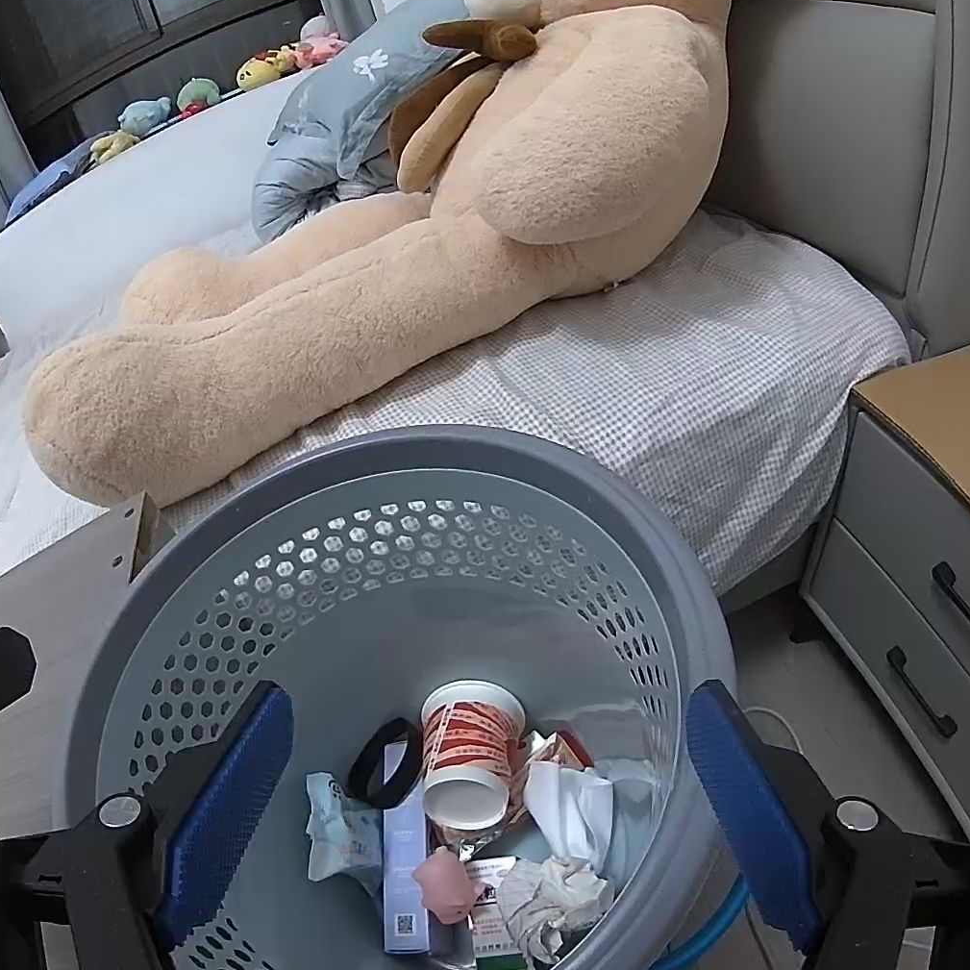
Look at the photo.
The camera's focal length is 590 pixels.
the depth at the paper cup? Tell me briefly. Along the camera's viewing axis, the paper cup is 36.0 centimetres out.
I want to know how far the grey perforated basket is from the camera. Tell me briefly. The grey perforated basket is at a depth of 31.6 centimetres.
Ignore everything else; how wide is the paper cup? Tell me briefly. The paper cup measures 5.5 centimetres across.
